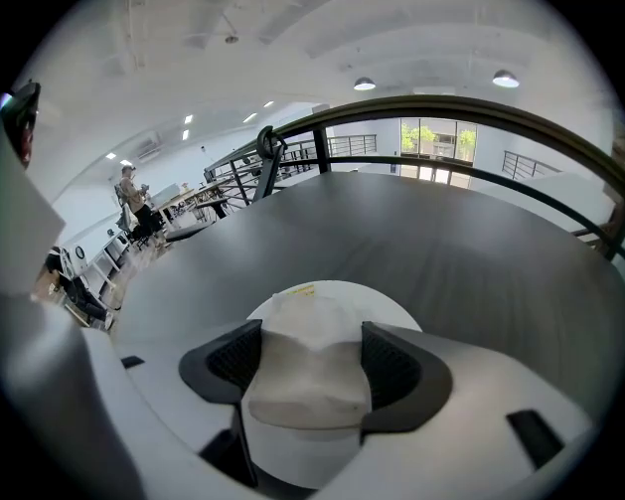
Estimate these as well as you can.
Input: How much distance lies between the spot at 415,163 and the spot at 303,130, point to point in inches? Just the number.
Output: 21.0
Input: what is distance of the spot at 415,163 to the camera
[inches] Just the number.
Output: 18.1
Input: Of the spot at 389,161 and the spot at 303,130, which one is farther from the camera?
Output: spot at 303,130
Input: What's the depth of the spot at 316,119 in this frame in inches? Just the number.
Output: 20.5
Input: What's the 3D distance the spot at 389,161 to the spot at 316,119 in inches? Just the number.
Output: 13.9
